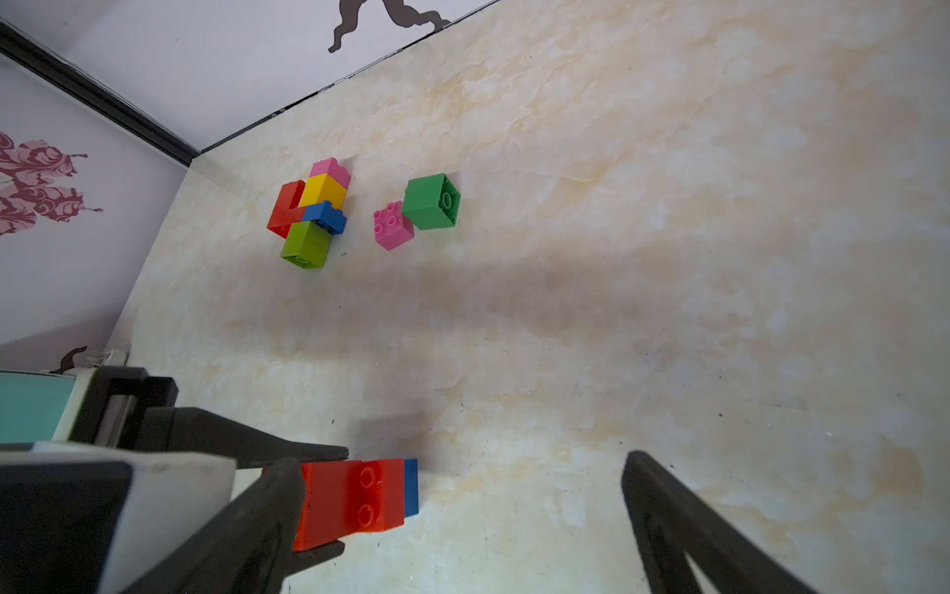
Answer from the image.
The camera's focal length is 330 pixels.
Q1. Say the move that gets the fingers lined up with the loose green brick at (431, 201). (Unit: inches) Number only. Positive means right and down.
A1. (-1.1, -0.8)

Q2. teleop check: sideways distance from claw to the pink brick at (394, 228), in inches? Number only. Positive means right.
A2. -2.6

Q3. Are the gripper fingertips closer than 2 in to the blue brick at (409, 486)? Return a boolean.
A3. False

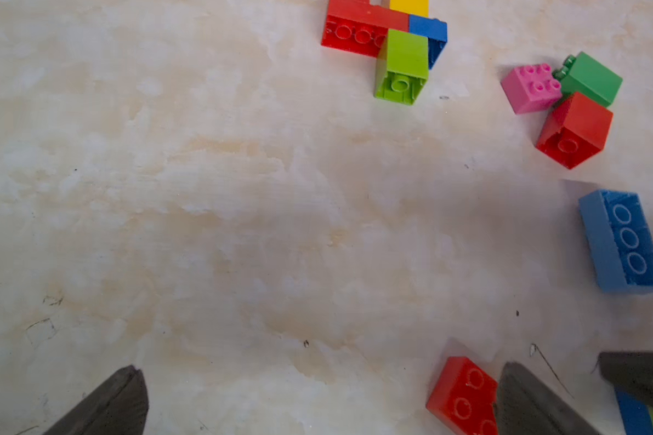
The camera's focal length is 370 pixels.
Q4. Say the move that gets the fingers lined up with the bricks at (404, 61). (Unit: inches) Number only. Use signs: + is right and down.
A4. (2.5, -1.6)

